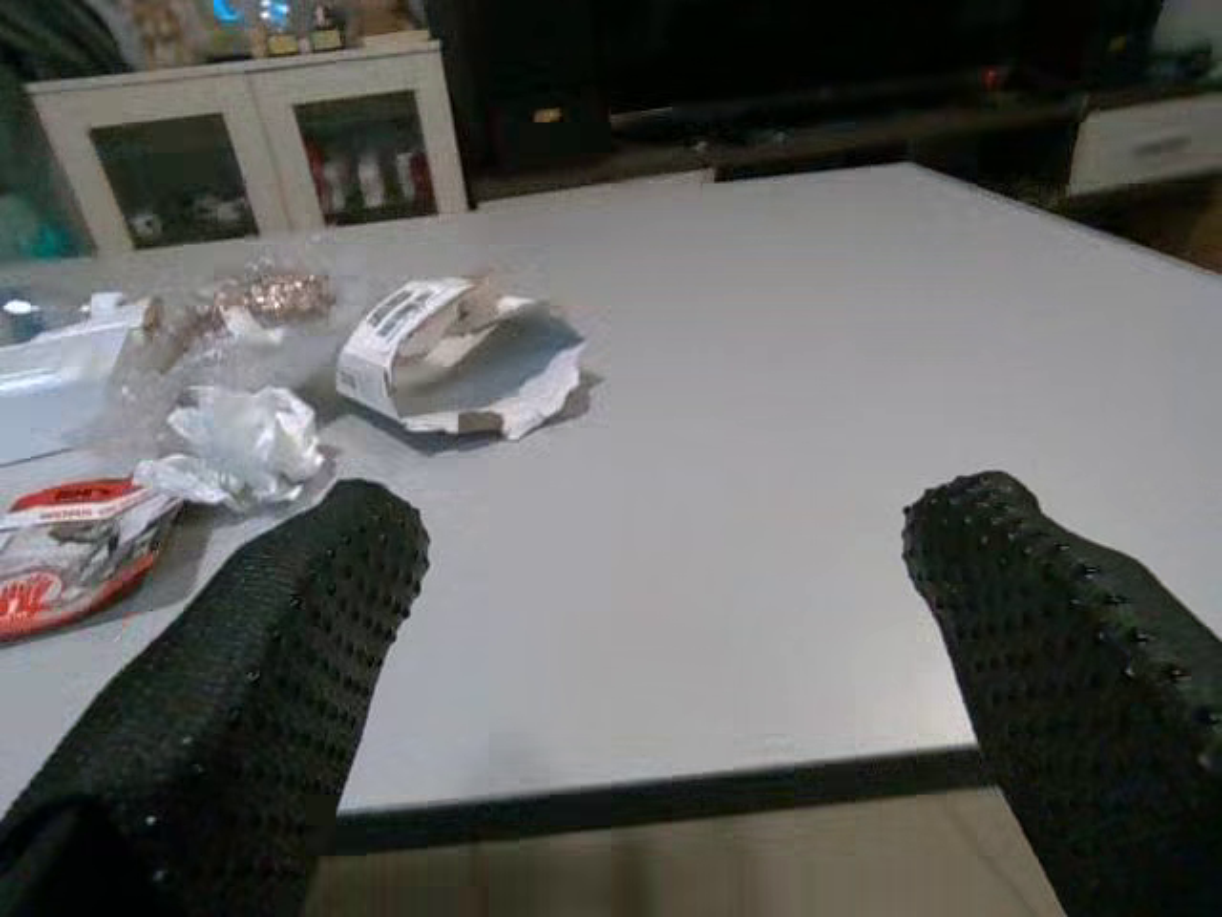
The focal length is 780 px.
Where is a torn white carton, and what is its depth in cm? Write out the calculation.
Position in the image: (447, 358)
Opposite edges: (344, 348), (578, 366)
Apparent size = sqrt((578 - 344)^2 + (366 - 348)^2) = 235 px
Real size ≈ 9.6 cm
Distance from the camera = focal length * real size / apparent size = 780 * 9.6 / 235 = 31.9 cm
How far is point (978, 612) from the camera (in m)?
0.087
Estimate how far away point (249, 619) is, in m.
0.066
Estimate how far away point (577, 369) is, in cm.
33.6
